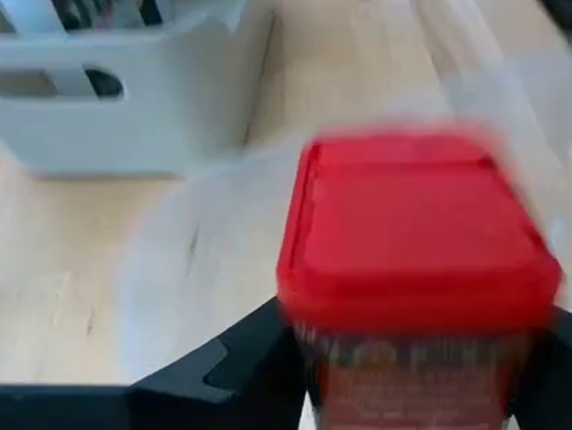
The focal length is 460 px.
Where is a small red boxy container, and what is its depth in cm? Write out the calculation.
Pixel: (418, 270)
Endpoints: (280, 299), (552, 299)
Span in pixels = 552 - 280 = 272 px
Real span ≈ 4.1 cm
Depth = focal length * real span / span in pixels = 460 * 4.1 / 272 = 6.9 cm
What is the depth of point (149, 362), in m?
0.18
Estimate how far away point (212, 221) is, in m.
0.22
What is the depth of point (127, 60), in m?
0.17
